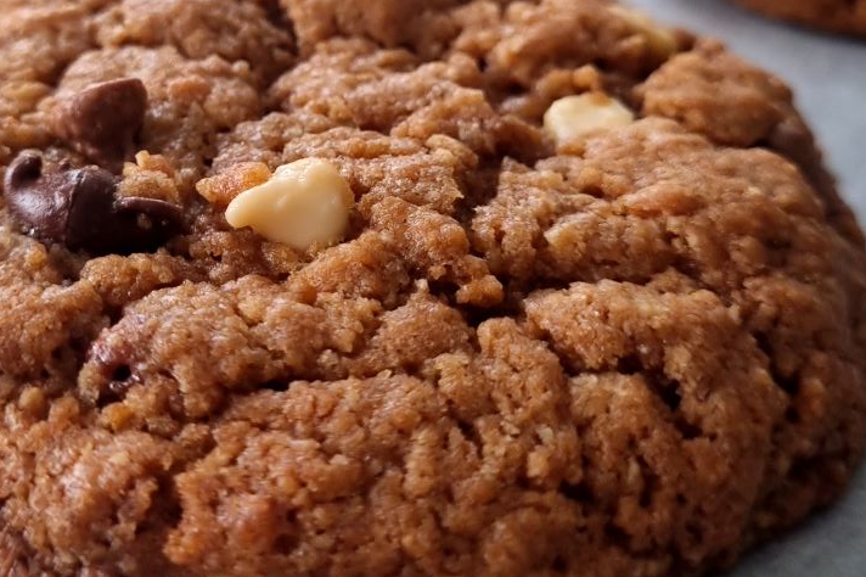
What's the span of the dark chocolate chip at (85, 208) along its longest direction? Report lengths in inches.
0.6 inches

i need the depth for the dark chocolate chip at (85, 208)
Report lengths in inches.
8.3 inches

